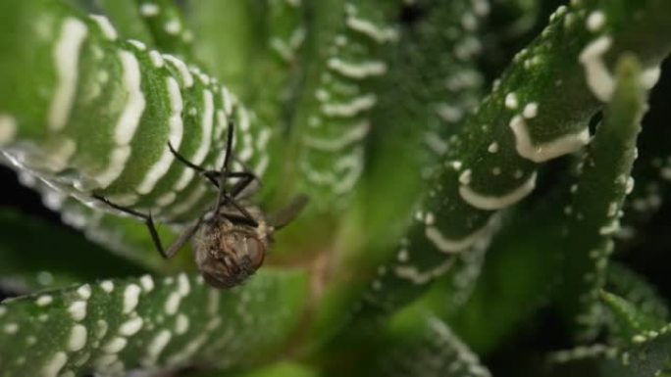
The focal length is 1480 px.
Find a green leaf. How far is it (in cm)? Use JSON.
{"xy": [601, 198], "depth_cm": 5.8}
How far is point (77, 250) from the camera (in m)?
0.07
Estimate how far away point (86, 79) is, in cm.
5.1
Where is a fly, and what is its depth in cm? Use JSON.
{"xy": [225, 225], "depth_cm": 6.1}
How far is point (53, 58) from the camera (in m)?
0.05
